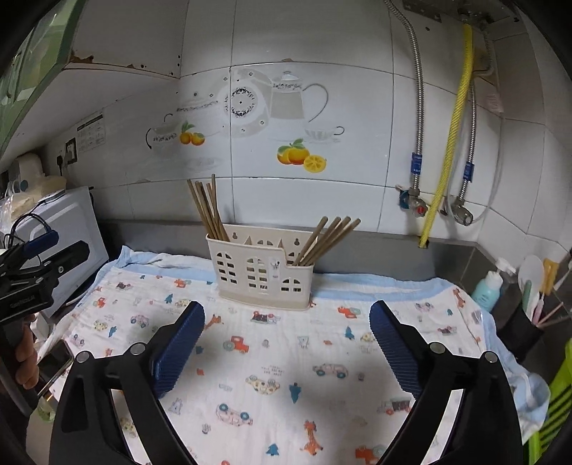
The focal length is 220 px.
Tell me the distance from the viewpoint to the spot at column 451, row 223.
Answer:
43.3 centimetres
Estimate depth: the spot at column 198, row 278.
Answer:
48.9 centimetres
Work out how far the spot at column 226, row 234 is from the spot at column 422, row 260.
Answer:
46.1 centimetres
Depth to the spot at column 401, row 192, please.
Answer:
42.0 centimetres
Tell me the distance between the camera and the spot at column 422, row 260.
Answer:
46.6 centimetres
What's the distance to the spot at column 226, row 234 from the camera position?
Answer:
42.2 centimetres
